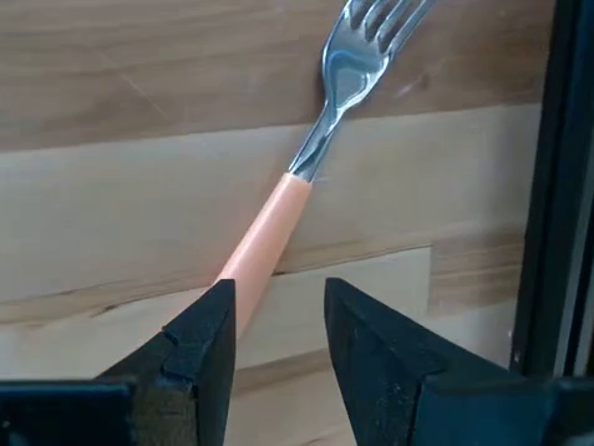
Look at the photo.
* **fingertip-nearest of the fork near (262, 244), the black frame rail near (575, 187):** The fork
